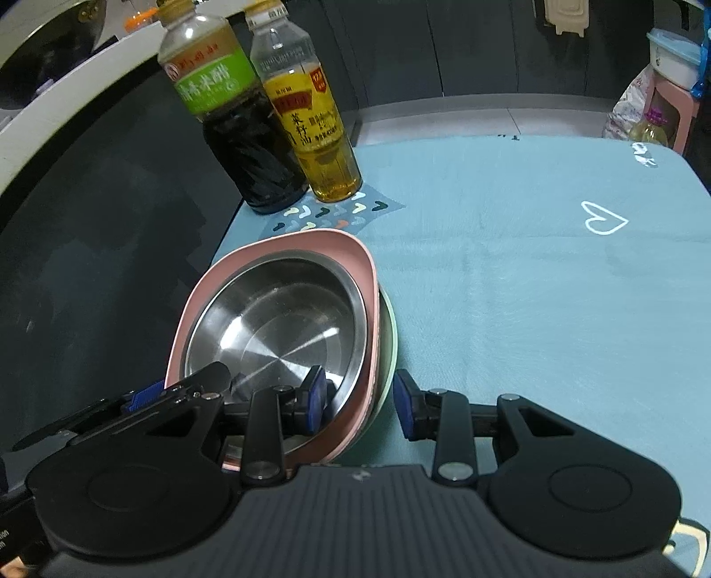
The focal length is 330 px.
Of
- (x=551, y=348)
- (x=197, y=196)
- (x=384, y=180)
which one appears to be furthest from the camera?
(x=197, y=196)

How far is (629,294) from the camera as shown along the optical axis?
0.186 metres

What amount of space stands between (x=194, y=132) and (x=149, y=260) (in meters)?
0.218

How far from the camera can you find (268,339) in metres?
0.186

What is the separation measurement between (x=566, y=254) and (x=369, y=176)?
21.1 centimetres

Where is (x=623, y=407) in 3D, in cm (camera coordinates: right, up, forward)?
(16.7, -7.0, 14.9)

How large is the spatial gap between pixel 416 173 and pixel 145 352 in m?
0.381

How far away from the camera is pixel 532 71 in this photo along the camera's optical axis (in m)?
0.986

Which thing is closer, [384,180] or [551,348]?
[551,348]

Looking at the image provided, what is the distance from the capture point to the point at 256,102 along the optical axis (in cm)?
25.8

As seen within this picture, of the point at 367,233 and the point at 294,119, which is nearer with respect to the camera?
the point at 294,119

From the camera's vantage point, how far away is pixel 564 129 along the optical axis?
3.433 ft

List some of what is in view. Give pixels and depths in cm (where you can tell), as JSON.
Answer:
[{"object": "pale green plate", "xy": [388, 356]}, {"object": "blue-covered desk", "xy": [533, 289], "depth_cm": 21.4}]

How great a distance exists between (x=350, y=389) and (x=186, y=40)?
0.941 feet

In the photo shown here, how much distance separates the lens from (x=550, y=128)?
1064 mm

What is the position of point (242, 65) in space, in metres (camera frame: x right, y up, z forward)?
(-0.101, 0.200, 0.225)

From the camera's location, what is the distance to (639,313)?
175 millimetres

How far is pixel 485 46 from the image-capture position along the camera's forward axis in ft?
3.127
